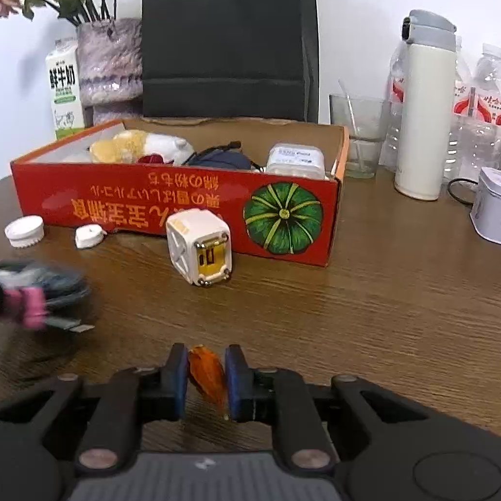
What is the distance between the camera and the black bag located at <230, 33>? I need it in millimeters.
407
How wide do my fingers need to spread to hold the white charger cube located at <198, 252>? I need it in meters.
0.046
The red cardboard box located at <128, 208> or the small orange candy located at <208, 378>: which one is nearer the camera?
small orange candy
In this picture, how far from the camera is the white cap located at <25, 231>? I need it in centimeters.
31.2
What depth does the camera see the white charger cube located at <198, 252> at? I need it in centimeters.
23.8
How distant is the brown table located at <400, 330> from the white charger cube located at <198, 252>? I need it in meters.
0.141
